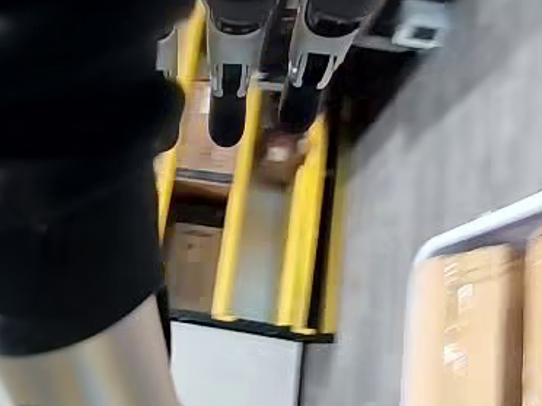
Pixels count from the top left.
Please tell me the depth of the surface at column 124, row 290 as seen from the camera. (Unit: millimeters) 76 mm
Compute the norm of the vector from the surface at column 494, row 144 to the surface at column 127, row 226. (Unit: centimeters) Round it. 129 cm
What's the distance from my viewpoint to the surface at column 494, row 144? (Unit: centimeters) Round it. 122 cm
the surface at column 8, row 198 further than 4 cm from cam yes
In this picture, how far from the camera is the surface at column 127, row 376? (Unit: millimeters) 84 mm
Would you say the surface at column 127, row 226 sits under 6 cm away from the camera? no
